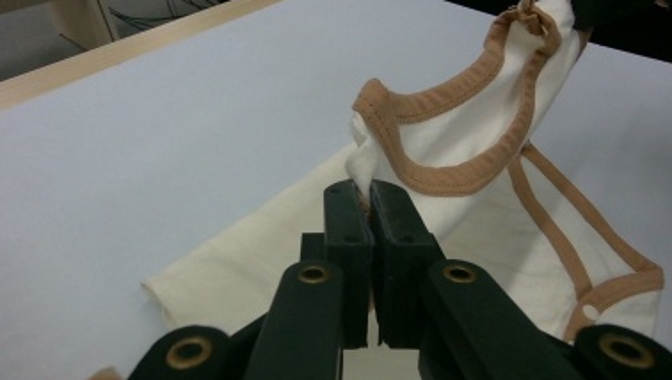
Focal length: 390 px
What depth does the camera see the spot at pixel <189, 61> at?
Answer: approx. 16.1in
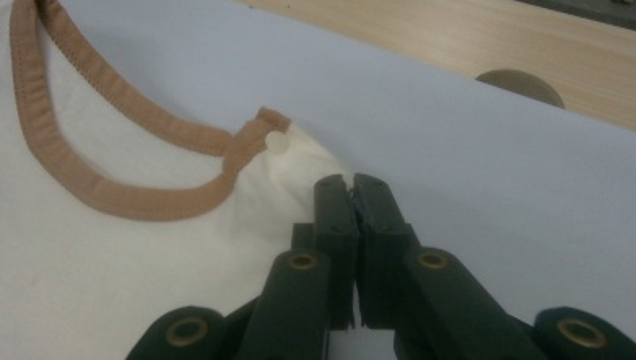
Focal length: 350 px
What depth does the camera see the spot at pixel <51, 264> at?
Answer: approx. 5.4in
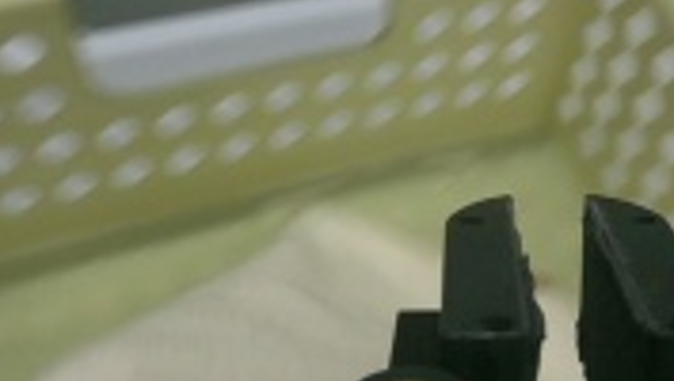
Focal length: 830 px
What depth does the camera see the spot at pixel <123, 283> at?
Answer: approx. 9.8in
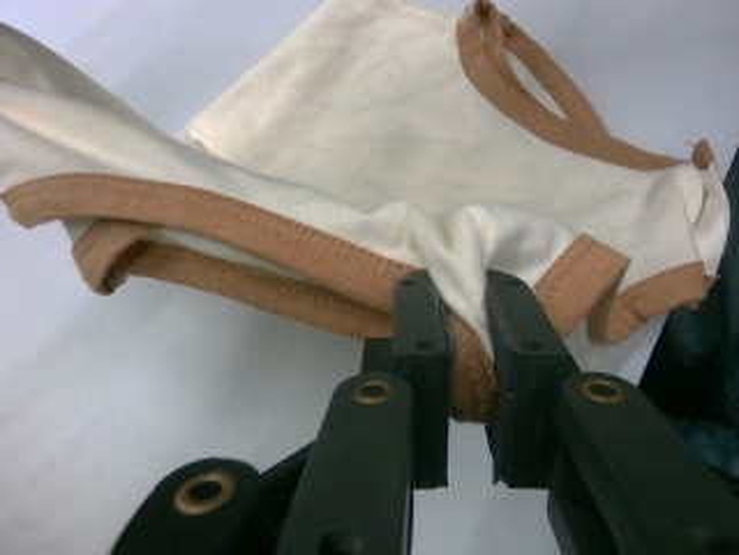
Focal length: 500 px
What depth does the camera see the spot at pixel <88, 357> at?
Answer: approx. 8.1in
